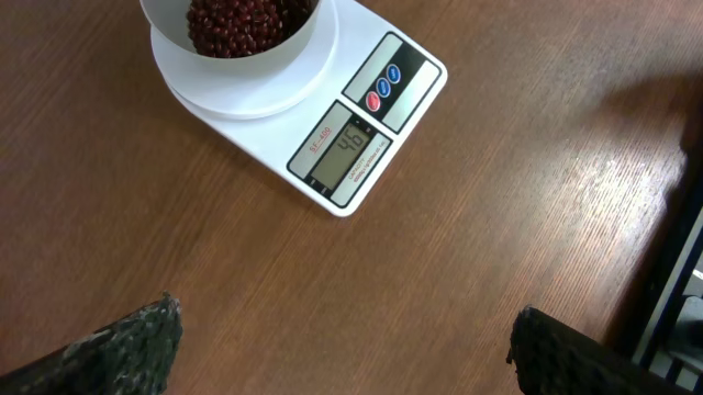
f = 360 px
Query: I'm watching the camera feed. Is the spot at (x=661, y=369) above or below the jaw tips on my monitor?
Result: below
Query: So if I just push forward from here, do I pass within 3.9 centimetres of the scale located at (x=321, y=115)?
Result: yes
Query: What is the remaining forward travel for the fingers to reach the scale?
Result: approx. 20.8 centimetres
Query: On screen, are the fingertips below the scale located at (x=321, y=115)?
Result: yes
